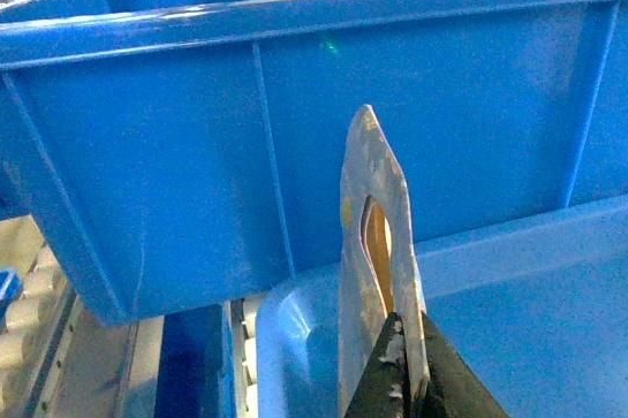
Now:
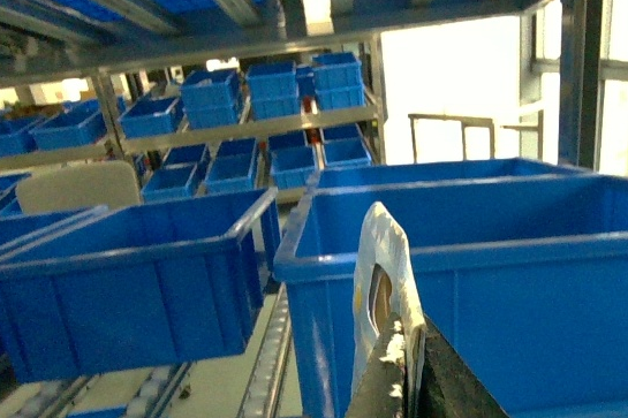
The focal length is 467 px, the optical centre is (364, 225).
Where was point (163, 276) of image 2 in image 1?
out of view
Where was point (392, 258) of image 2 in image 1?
moved
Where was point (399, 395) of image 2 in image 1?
on the gripper
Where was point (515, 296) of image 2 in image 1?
[363, 84]
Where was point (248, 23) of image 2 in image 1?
out of view
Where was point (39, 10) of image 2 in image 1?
out of view
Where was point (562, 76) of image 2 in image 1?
out of view
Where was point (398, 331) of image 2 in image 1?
on the gripper
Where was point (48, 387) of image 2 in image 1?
out of view
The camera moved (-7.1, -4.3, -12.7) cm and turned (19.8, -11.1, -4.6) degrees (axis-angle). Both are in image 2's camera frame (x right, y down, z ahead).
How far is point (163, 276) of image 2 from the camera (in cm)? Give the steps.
Same point in image 1: out of view, so can't triangulate
Depth ≈ 59.7 cm
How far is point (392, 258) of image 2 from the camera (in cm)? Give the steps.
Same point in image 1: it moved, so can't triangulate
Depth ≈ 11.5 cm
